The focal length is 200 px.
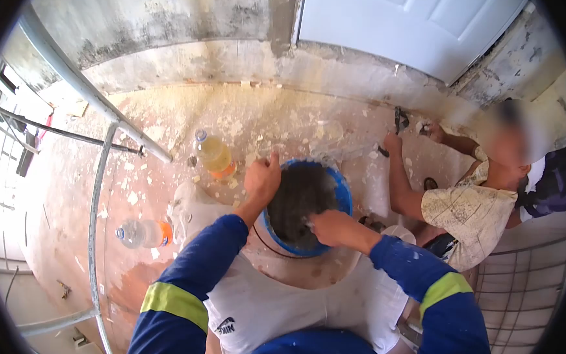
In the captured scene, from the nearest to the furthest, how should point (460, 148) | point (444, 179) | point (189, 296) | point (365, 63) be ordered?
1. point (189, 296)
2. point (460, 148)
3. point (365, 63)
4. point (444, 179)

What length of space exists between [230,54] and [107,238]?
1081 millimetres

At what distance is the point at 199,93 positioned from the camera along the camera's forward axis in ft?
2.96

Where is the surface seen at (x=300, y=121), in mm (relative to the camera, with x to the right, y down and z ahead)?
(81, -255, 892)

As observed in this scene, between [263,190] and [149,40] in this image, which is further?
[149,40]

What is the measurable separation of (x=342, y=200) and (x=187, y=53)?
88.5cm

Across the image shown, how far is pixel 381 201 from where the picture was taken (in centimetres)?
82.3

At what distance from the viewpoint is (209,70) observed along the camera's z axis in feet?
2.70

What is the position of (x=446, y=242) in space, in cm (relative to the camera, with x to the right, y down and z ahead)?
(47.7, 19.1, 41.1)

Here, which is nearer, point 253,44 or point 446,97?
point 253,44

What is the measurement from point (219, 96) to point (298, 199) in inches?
25.35

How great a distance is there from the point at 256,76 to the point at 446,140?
0.89 m

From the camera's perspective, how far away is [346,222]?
40.4 cm

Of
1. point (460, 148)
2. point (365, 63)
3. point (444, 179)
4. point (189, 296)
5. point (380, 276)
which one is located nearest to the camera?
point (189, 296)

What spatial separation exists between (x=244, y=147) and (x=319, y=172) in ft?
1.19

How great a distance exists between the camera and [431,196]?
43.5 cm

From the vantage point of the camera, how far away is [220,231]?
1.056 ft

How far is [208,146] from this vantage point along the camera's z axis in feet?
1.69

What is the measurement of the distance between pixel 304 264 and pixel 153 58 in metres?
1.16

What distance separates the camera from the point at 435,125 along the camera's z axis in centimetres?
58.6

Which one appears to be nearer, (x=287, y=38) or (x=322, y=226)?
(x=322, y=226)

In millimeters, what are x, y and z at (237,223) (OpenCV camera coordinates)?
(-83, 85, 350)

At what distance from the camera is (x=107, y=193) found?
2.420ft
